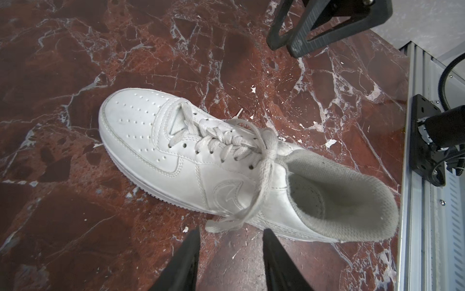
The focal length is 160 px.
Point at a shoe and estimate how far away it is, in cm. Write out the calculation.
Location: (213, 167)
Opposite edges: (99, 131), (393, 233)
Apparent size = sqrt((393 - 99)^2 + (233 - 131)^2) = 311 px
Real size: about 26.6 cm
Distance = focal length * real size / apparent size = 160 * 26.6 / 311 = 13.7 cm
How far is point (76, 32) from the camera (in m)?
0.23
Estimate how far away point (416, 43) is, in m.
0.49
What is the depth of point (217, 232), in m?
0.19
